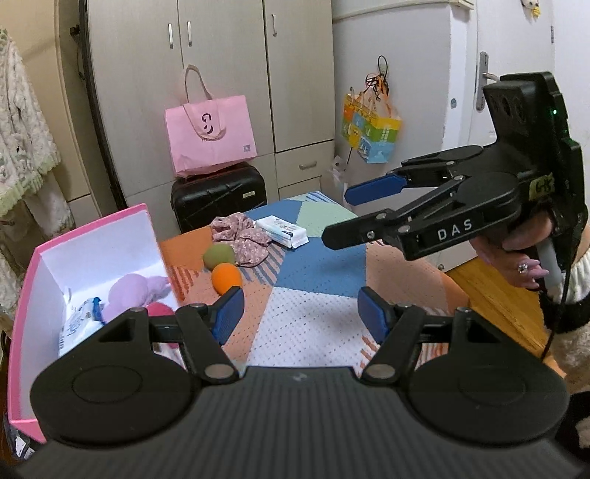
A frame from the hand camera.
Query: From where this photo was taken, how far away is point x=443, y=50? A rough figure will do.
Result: Approximately 25 inches.
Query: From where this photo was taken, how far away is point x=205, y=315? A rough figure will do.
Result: Approximately 4 inches.
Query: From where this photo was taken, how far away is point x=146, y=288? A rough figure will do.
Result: Approximately 13 inches.
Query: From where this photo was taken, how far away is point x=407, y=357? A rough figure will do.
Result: Approximately 3 inches.
